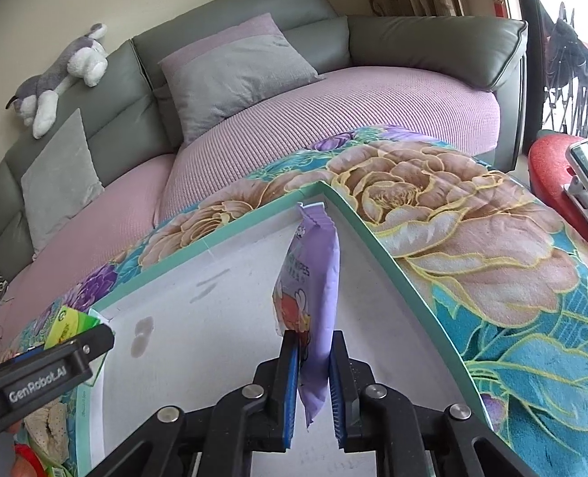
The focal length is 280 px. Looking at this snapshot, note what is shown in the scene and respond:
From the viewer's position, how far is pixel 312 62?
83.4 centimetres

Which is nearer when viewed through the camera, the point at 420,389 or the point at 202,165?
the point at 420,389

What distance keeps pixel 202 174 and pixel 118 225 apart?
21.3 cm

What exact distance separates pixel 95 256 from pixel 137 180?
31.0cm

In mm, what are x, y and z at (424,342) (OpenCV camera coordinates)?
(76, 60, 140)

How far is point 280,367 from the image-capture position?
0.305ft

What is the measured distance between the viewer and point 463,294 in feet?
0.486

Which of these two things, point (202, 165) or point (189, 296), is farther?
point (202, 165)

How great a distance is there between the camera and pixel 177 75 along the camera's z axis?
0.676 meters

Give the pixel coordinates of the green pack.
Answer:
(67, 325)

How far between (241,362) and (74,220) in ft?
2.650

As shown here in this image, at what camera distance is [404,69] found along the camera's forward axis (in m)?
0.601

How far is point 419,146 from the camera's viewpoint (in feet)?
0.960

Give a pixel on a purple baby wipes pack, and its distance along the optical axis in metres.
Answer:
(313,289), 0.101 metres

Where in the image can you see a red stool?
(550, 164)

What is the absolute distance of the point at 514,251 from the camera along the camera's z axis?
0.479ft

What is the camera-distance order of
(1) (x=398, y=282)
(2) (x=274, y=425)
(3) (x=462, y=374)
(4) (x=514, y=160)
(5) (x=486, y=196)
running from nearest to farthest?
(2) (x=274, y=425) → (3) (x=462, y=374) → (1) (x=398, y=282) → (5) (x=486, y=196) → (4) (x=514, y=160)

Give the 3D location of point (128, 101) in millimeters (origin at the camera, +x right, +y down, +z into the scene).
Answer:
(-616, -527, 804)

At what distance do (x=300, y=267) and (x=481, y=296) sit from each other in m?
0.122

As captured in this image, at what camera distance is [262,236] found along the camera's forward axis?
0.859 feet
